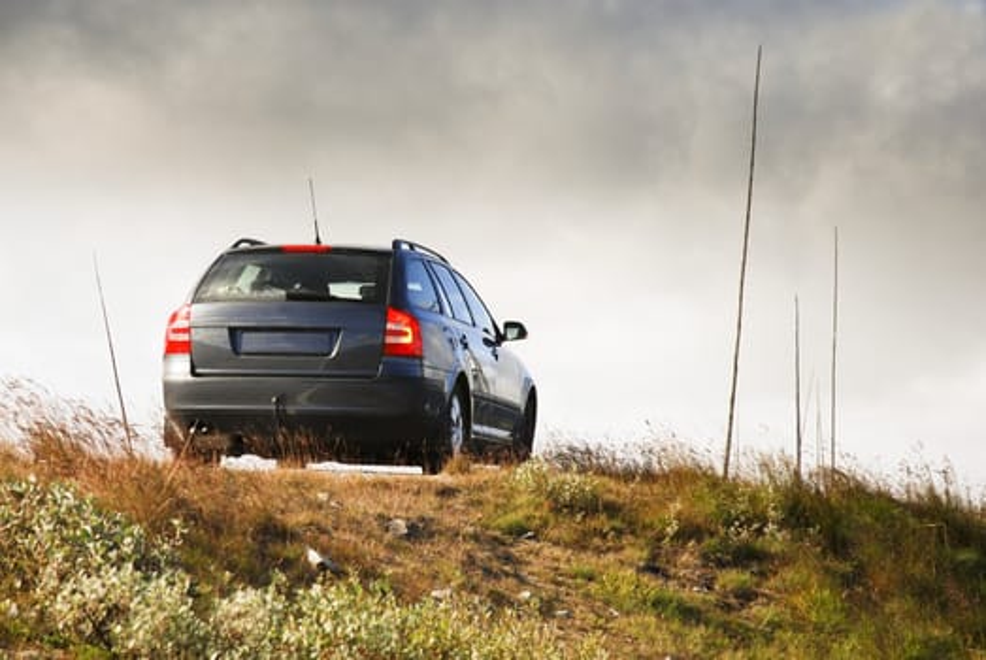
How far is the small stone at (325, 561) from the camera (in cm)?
1748.4
